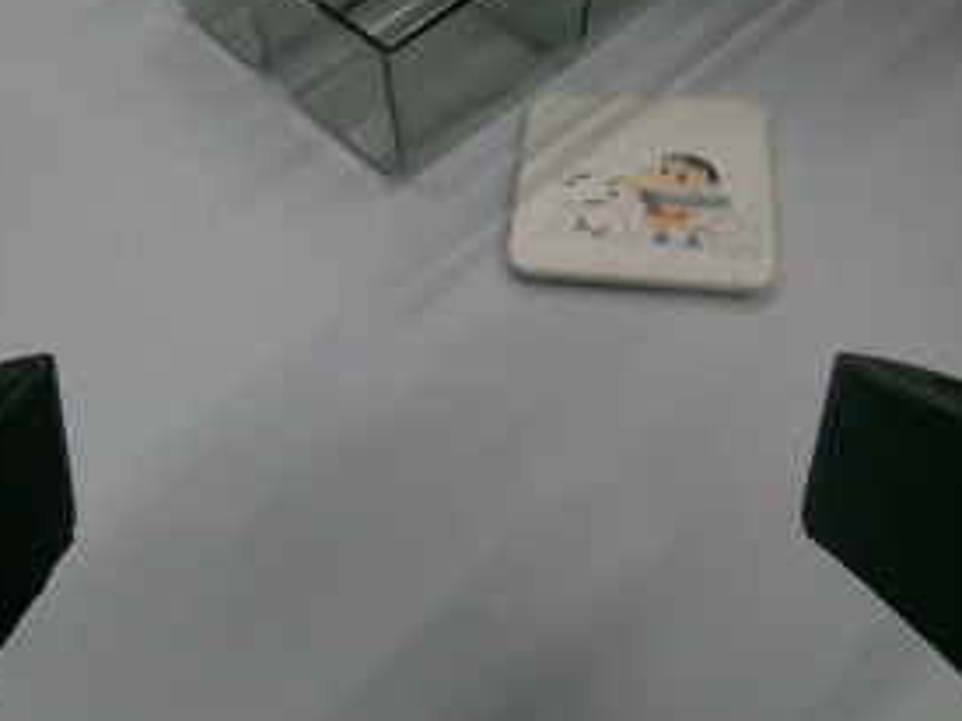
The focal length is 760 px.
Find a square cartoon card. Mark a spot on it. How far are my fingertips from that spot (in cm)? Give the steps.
Where the fingertips would meet: pixel (446, 421), depth ≈ 11.4 cm
Square cartoon card: pixel (645, 176), depth ≈ 18.0 cm
Forward = object depth - fingertip depth = 18.0 - 11.4 = 6.6 cm
Right of the fingertips ≈ 5.3 cm
Down from the fingertips ≈ -5.4 cm
Distance = √(forward² + right² + down²) = √(6.6² + 5.3² + (-5.4)²) = 10.0 cm
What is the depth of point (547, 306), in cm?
17.3
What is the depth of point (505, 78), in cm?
19.2
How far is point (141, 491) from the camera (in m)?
0.17
